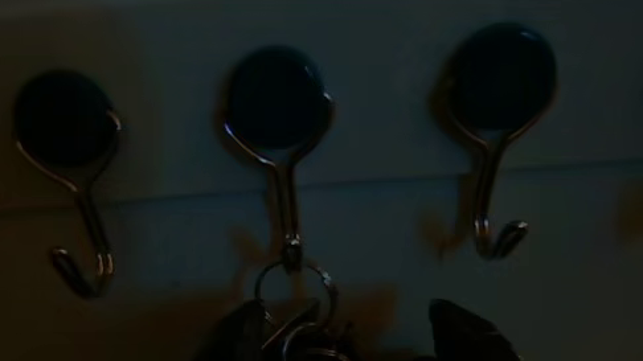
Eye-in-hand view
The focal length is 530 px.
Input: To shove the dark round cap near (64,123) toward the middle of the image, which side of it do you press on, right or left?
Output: left
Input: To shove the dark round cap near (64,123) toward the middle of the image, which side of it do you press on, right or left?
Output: left
